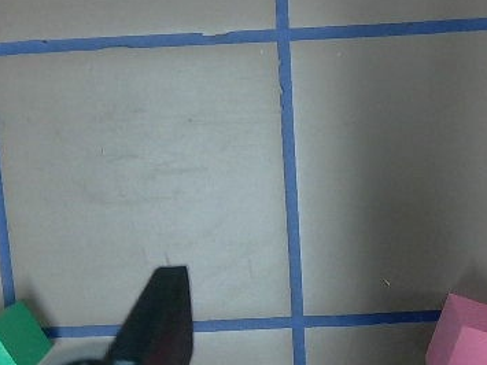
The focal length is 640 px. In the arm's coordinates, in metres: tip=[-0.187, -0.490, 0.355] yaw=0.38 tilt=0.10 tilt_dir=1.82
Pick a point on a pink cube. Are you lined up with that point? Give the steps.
Pink cube: pixel (482, 353)
Where the gripper would land: (355, 123)
Offset right in the picture ≈ 0.088 m
Offset up in the picture ≈ -0.164 m
Picture right, in the arm's axes = (cos(yaw), sin(yaw)) = (cos(0.38), sin(0.38)) = (0.929, 0.371)
Picture up, in the arm's axes = (-sin(yaw), cos(yaw)) = (-0.371, 0.929)
Move = offset right * picture right + offset up * picture up = 0.088 * (0.929, 0.371) + (-0.164) * (-0.371, 0.929) = (0.143, -0.120) m
Target = tip + move = (-0.187, -0.490) + (0.143, -0.120) = (-0.044, -0.610) m
Distance to move = sqrt(0.143^2 + (-0.120)^2) = 0.187 m
Lined up (within 0.02 m)? 0.187 >= 0.02, so no
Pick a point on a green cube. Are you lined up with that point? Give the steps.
Green cube: pixel (3, 349)
Where the gripper would land: (355, 123)
Offset right in the picture ≈ -0.274 m
Offset up in the picture ≈ -0.166 m
Picture right, in the arm's axes = (cos(yaw), sin(yaw)) = (cos(0.38), sin(0.38)) = (0.929, 0.371)
Picture up, in the arm's axes = (-sin(yaw), cos(yaw)) = (-0.371, 0.929)
Move = offset right * picture right + offset up * picture up = -0.274 * (0.929, 0.371) + (-0.166) * (-0.371, 0.929) = (-0.193, -0.256) m
Target = tip + move = (-0.187, -0.490) + (-0.193, -0.256) = (-0.380, -0.746) m
Distance to move = sqrt((-0.193)^2 + (-0.256)^2) = 0.321 m
Lined up (within 0.02 m)? 0.321 >= 0.02, so no
